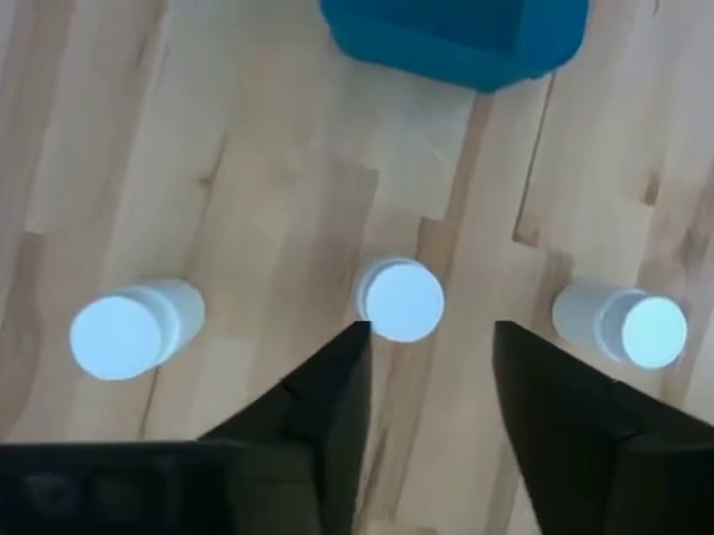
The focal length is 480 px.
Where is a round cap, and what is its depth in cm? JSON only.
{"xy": [402, 299], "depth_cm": 21.1}
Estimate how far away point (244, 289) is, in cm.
27.2
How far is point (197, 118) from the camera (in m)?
0.263
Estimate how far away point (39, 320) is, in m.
0.257
